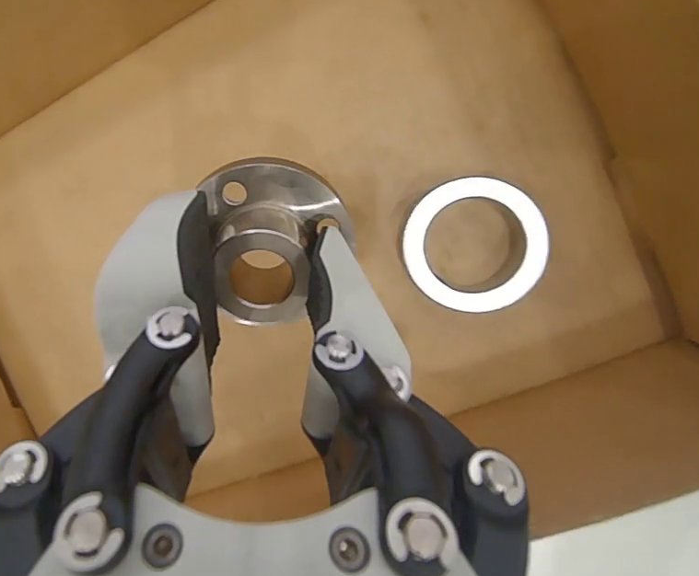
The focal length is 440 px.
The distance between the lens and the flanged bushing seen at [271, 190] is 12.3 centimeters.
The distance between the lens and point [629, 252] is 18.2 centimeters.
The distance between the lens and point [271, 490] is 19.7 centimeters.
The distance between the lens and point [264, 562] is 5.9 centimeters.
The distance between the lens and point [361, 328] is 10.0 centimeters.
The distance between the lens and point [56, 133] is 17.9 centimeters.
